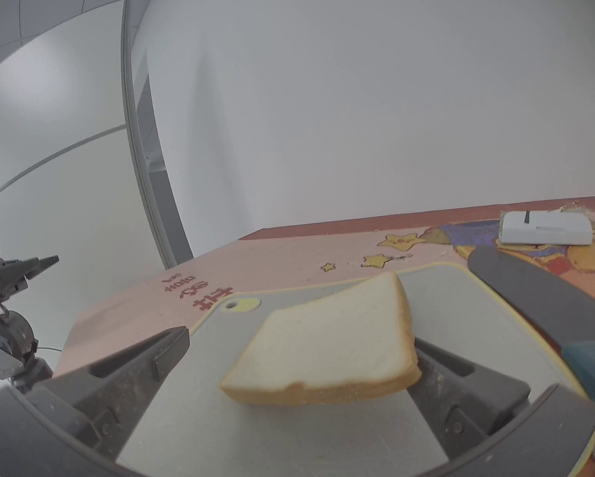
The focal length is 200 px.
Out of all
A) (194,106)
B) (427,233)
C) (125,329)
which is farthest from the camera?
(194,106)

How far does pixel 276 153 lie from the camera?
560 millimetres

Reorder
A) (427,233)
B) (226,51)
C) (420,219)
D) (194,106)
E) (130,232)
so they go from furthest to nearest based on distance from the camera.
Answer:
(194,106) → (226,51) → (130,232) → (420,219) → (427,233)

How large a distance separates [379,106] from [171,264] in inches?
24.93

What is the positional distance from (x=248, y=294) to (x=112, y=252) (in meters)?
0.45

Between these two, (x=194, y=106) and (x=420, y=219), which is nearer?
(x=420, y=219)

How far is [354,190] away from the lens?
1.504 feet

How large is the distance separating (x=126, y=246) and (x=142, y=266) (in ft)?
0.22

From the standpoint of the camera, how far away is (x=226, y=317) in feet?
0.61

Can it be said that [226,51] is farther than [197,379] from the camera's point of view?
Yes

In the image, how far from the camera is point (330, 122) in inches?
16.93

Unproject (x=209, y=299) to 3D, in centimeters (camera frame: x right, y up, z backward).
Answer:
(-11.5, -8.1, -24.3)

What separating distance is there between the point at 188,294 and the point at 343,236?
0.930ft

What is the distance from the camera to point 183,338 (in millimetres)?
85

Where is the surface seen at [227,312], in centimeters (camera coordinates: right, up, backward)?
(-7.2, -7.8, -19.4)

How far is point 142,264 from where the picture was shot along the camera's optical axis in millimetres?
436

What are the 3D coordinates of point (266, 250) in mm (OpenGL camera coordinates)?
(-66, -25, -418)

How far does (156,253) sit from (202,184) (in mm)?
543

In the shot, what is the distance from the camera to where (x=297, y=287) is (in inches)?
8.45

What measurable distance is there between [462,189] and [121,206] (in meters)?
0.77

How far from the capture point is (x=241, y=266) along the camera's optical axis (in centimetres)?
34.9

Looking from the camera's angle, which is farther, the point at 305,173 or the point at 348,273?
the point at 305,173

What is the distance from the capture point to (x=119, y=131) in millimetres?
366
